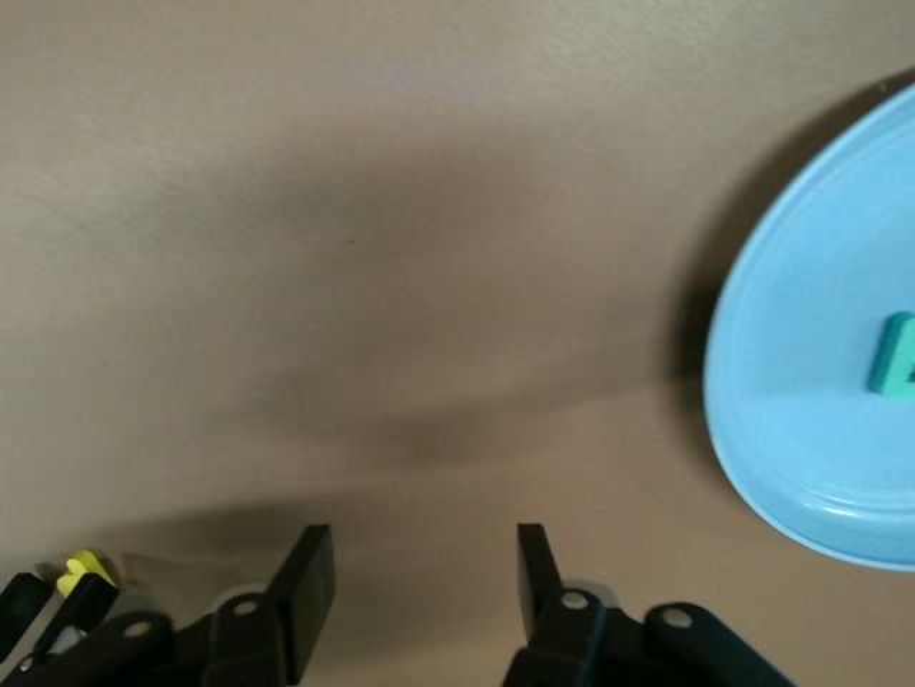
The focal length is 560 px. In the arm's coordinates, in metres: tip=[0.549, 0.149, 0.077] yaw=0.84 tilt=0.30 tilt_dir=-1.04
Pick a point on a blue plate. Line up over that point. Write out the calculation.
Blue plate: at (815, 430)
Where the gripper would land: (451, 411)
Error right in the picture ≈ 0.151 m
Error up in the picture ≈ -0.002 m
Picture right, in the arm's axes = (cos(yaw), sin(yaw)) = (cos(0.84), sin(0.84)) = (0.667, 0.745)
Picture up, in the arm's axes = (-sin(yaw), cos(yaw)) = (-0.745, 0.667)
Move = error right * picture right + error up * picture up = 0.151 * (0.667, 0.745) + (-0.002) * (-0.745, 0.667) = (0.102, 0.111) m
New position = tip + move = (0.549, 0.149) + (0.102, 0.111) = (0.651, 0.260) m
Length of the move = sqrt(0.102^2 + 0.111^2) = 0.151 m
Lined up before moving (within 0.02 m)? 0.151 >= 0.02, so no
